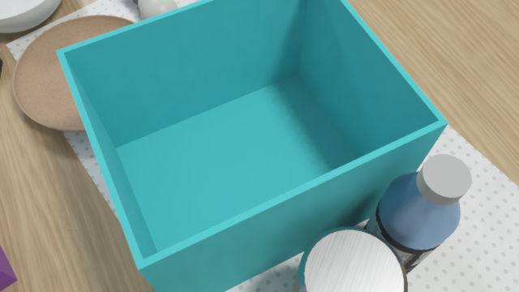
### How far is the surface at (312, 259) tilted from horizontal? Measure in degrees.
1°.

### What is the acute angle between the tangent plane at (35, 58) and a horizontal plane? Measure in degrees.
37°.

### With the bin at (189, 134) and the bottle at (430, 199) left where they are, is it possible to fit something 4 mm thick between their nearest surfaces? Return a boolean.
True

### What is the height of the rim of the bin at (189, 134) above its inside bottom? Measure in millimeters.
148 mm.

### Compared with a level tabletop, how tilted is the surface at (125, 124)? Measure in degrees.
90°.

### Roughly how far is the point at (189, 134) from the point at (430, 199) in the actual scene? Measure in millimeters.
271 mm.

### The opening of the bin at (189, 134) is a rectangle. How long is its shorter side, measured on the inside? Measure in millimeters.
177 mm.

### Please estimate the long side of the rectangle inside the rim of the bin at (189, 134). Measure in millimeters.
217 mm.

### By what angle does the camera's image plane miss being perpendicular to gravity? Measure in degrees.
30°.

